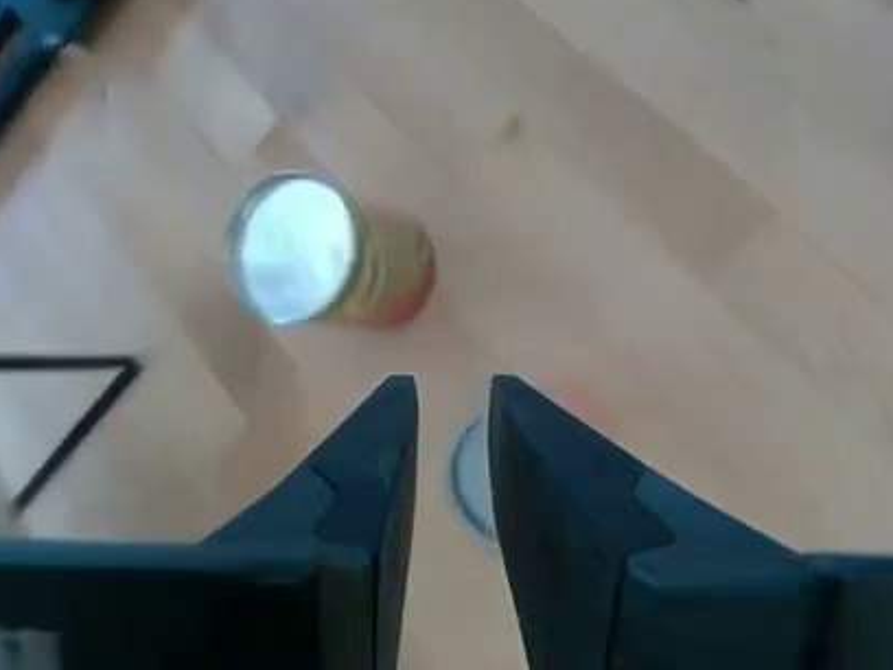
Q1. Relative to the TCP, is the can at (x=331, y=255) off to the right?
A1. nope

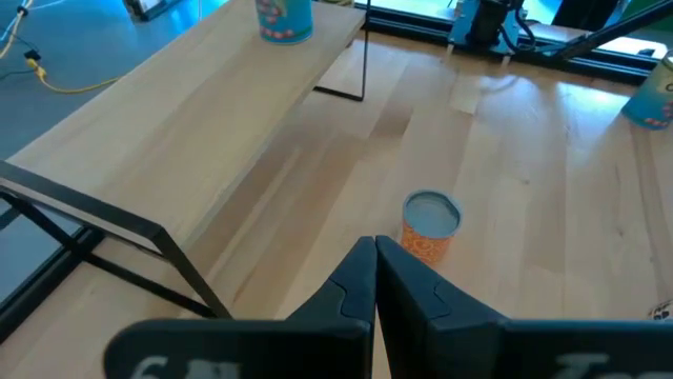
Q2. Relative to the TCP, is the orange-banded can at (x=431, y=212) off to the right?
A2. yep

